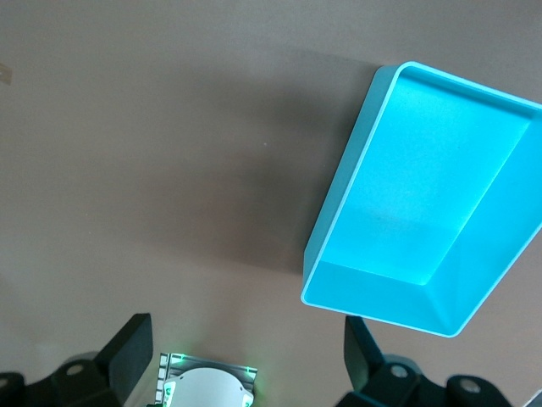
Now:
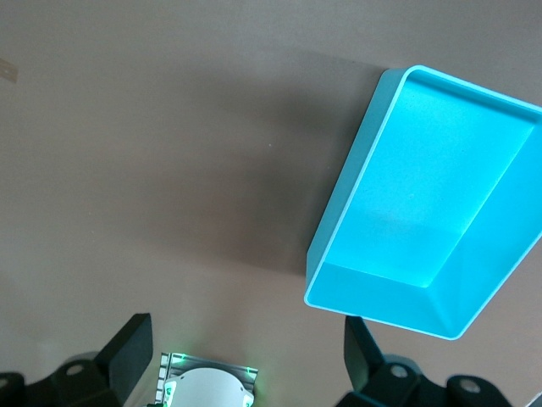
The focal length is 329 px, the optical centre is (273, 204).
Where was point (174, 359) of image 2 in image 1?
[173, 360]
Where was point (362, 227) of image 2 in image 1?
[358, 225]
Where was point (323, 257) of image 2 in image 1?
[319, 255]
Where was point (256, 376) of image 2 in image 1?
[255, 375]
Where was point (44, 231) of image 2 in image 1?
[41, 232]
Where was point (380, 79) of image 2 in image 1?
[374, 76]
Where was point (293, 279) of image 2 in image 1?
[291, 278]
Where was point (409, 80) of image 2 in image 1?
[402, 76]
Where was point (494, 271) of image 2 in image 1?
[491, 268]
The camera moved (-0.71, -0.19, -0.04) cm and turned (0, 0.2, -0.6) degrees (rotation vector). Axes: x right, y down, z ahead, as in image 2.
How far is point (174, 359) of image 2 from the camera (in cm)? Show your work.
Same point in image 1: (173, 360)
Lens distortion: small
Without the rotation = (173, 360) rotated by (0, -0.2, 0.6) degrees = (170, 359)
Disparity in x = 170 - 174 = -4 px, too small to triangulate
Estimated depth ~ 65.9 cm
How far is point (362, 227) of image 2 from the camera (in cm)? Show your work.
Same point in image 1: (358, 225)
Lens distortion: small
Without the rotation = (358, 225) rotated by (0, -0.2, 0.6) degrees = (357, 226)
Disparity in x = 357 - 362 = -5 px, too small to triangulate
Estimated depth ~ 50.5 cm
